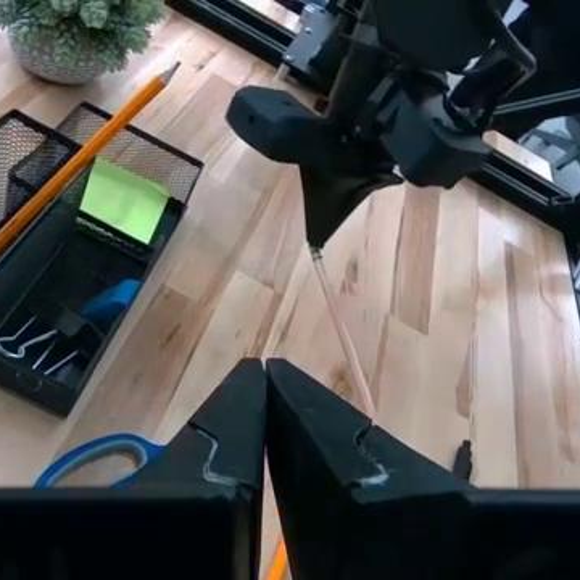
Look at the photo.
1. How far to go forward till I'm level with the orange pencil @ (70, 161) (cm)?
18.4
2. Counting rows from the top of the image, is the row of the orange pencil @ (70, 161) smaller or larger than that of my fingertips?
smaller
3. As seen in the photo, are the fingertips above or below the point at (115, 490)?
above
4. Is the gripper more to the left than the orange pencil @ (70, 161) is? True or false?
false
